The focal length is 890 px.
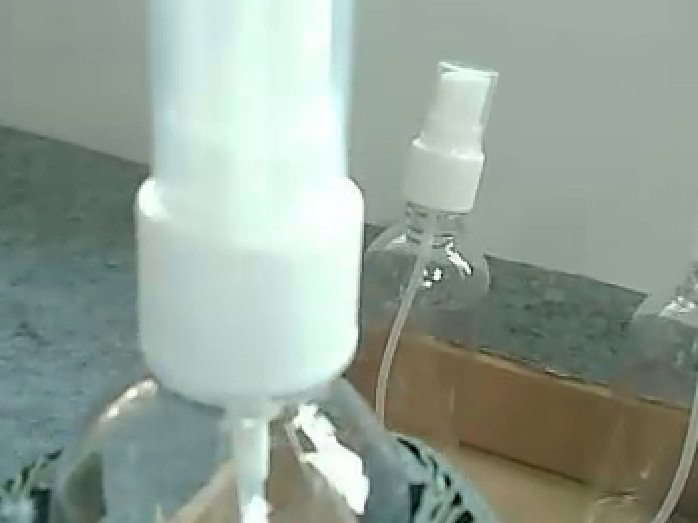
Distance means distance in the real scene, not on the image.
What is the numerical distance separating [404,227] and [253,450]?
196 millimetres

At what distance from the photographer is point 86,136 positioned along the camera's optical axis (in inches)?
22.86

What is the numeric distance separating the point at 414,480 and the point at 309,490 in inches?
0.65

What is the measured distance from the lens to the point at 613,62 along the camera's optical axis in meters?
0.43

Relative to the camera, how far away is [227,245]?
85 mm

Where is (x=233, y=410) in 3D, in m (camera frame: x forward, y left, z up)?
(0.092, 0.012, -0.016)

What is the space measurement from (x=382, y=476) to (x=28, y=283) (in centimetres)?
36.0

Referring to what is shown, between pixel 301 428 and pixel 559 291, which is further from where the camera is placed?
pixel 559 291

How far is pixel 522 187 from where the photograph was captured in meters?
0.47

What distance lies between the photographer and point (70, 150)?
57.5cm

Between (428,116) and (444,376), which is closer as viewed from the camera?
(428,116)

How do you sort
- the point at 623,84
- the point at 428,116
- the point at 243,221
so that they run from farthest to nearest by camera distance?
the point at 623,84
the point at 428,116
the point at 243,221

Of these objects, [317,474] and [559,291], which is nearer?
[317,474]

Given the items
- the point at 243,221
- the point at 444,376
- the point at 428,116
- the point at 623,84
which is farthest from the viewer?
the point at 623,84

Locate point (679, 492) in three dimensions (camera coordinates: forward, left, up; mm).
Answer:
(277, -98, -69)

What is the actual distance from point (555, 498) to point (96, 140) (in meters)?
0.39

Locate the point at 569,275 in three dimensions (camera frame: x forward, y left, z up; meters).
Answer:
(0.480, -0.114, -0.007)

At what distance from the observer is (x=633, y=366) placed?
0.945ft

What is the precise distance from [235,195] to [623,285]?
1.370 ft

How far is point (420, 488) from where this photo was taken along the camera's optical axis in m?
0.10

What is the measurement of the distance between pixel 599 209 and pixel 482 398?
0.552 ft

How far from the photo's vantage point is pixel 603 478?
32.4 cm

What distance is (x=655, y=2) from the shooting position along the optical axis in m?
0.42
